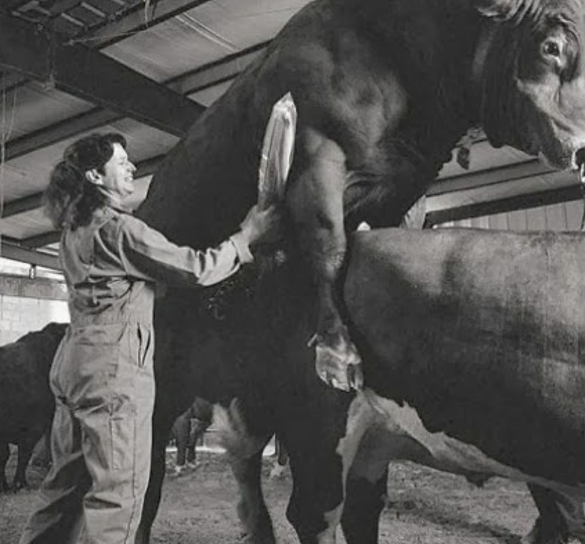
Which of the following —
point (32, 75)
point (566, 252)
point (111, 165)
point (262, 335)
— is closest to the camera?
point (566, 252)

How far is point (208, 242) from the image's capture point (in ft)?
10.1

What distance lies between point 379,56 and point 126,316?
1.27 m

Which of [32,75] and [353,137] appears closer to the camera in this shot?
[353,137]

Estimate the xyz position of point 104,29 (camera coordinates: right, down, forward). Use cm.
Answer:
(-147, -189, 561)

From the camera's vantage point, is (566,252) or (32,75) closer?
(566,252)

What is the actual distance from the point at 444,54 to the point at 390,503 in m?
4.10

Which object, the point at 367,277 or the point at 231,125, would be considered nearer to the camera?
the point at 367,277

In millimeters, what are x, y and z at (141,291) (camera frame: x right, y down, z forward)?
(-525, 67, 2507)

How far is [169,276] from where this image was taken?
2.42 meters

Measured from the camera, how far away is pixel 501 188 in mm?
9654

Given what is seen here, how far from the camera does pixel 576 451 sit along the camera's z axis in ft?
6.89

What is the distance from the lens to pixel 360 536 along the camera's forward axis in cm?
296

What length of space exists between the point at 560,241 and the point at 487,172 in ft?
23.2

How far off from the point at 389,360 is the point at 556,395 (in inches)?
21.7

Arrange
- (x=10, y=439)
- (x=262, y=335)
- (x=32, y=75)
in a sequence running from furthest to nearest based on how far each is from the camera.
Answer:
1. (x=10, y=439)
2. (x=32, y=75)
3. (x=262, y=335)

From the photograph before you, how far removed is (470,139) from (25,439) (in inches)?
255

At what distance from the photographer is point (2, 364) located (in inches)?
297

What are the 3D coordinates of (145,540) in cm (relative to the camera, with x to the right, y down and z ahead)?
(-66, 121, 325)

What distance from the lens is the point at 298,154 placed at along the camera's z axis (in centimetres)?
253

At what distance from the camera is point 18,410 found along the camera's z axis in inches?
299

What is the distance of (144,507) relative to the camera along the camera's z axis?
332 centimetres

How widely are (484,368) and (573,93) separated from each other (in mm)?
912
